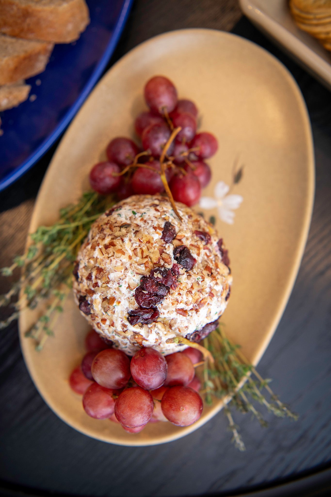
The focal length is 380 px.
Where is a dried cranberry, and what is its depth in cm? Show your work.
Location: (143, 315)
Edge pixels: (127, 318), (158, 313)
Apparent size = sqrt((158 - 127)**2 + (318 - 313)**2) = 31 px
Actual size ~ 1.8 cm
Depth = focal length * actual size / apparent size = 380 * 1.8 / 31 = 22.1 cm
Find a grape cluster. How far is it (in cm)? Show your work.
Location: (137, 385)
Edge pixels: (71, 375), (200, 396)
Apparent size = sqrt((200 - 71)**2 + (396 - 375)**2) = 131 px
Actual size ~ 8.3 cm
Depth = focal length * actual size / apparent size = 380 * 8.3 / 131 = 24.1 cm
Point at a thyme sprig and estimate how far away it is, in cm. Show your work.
Location: (238, 384)
Edge pixels: (205, 338), (266, 426)
Apparent size = sqrt((266 - 205)**2 + (426 - 338)**2) = 107 px
Actual size ~ 8.6 cm
Depth = focal length * actual size / apparent size = 380 * 8.6 / 107 = 30.5 cm
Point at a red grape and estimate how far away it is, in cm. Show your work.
Location: (134, 407)
Edge pixels: (125, 426), (143, 388)
Apparent size = sqrt((143 - 125)**2 + (426 - 388)**2) = 42 px
Actual size ~ 2.4 cm
Depth = focal length * actual size / apparent size = 380 * 2.4 / 42 = 21.7 cm
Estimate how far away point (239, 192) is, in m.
0.329
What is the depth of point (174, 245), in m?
0.229
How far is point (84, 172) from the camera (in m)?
0.324
